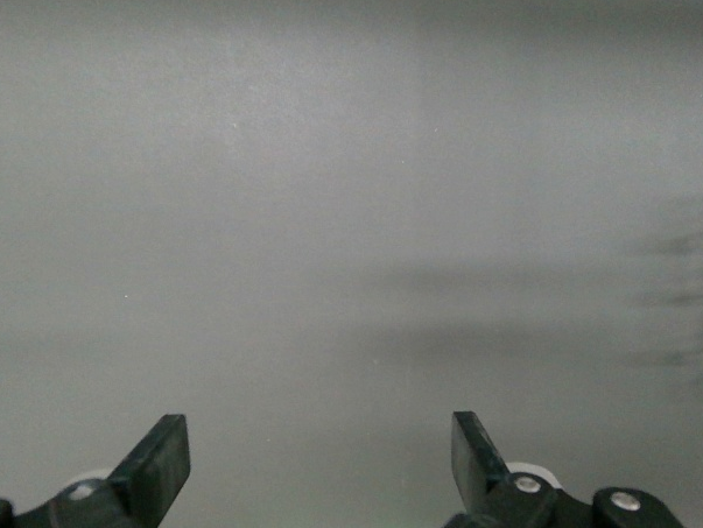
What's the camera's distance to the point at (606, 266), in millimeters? 546 millimeters
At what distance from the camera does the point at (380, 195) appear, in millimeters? 531 millimeters
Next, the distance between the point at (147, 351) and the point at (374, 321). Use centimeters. 29.4 centimeters
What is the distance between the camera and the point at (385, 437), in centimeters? 59.4 centimeters
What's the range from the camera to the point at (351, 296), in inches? 21.9 inches
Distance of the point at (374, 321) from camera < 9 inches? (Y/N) N
